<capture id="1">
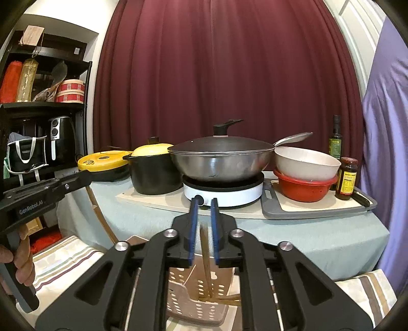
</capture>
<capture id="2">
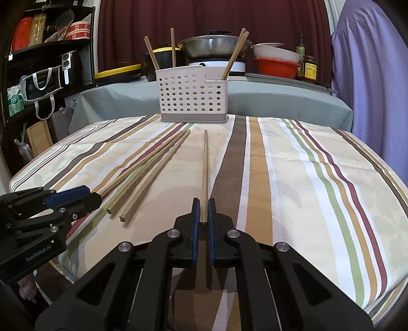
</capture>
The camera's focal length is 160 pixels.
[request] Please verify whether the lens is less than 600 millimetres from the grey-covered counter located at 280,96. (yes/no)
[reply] Yes.
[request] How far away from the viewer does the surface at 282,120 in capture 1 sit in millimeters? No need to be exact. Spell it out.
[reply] Seven hundred eight millimetres.
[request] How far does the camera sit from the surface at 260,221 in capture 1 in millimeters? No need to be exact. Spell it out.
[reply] Three hundred sixty-four millimetres.
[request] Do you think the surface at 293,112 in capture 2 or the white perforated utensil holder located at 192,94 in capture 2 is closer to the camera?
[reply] The white perforated utensil holder located at 192,94 in capture 2.
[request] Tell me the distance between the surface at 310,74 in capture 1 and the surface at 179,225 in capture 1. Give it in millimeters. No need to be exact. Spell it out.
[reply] Nine hundred thirty-six millimetres.
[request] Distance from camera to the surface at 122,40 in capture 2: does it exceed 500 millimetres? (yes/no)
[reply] Yes.
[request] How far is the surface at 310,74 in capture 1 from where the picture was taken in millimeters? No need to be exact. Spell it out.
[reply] Five hundred ninety-five millimetres.
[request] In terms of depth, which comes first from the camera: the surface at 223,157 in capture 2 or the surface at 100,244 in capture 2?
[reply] The surface at 100,244 in capture 2.
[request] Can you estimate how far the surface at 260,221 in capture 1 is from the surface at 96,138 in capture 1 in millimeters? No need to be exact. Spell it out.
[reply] One thousand one hundred eighty-three millimetres.
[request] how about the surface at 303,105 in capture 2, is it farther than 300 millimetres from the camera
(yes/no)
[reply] Yes.
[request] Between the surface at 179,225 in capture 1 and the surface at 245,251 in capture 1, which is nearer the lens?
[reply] The surface at 245,251 in capture 1.
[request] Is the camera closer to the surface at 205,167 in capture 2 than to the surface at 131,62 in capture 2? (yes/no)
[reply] Yes.
